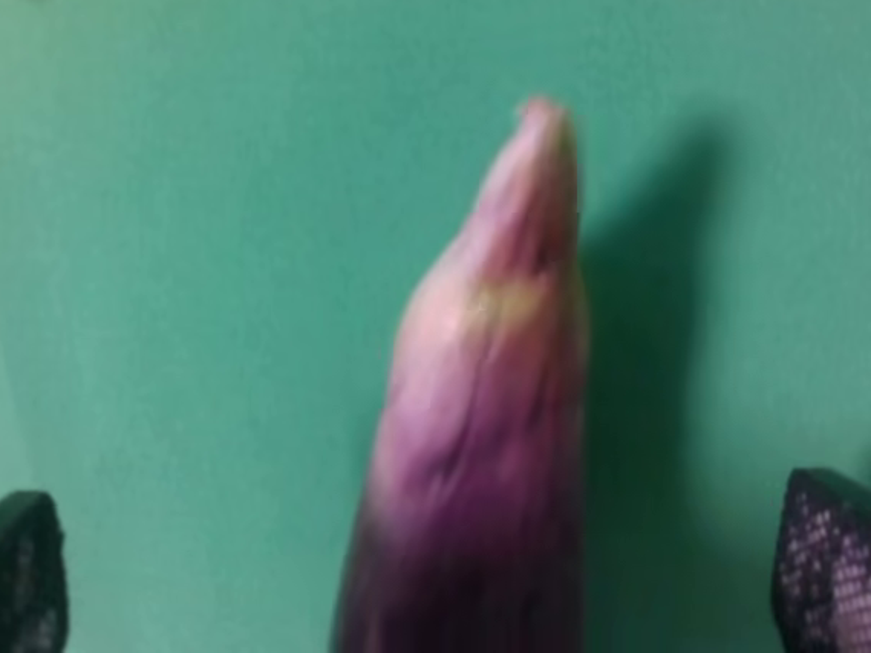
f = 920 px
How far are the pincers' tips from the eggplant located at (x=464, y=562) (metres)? 0.008 m from the fingertips.
